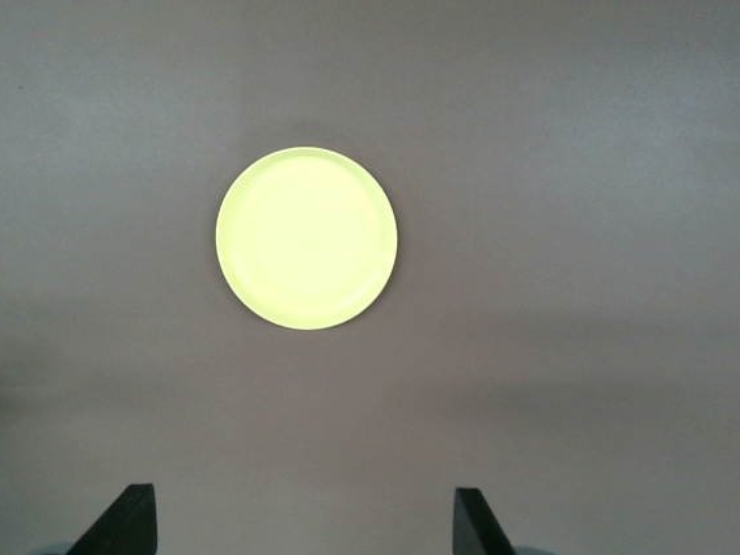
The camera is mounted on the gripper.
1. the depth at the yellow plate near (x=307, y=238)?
523 millimetres
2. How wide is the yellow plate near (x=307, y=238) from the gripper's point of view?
183 millimetres
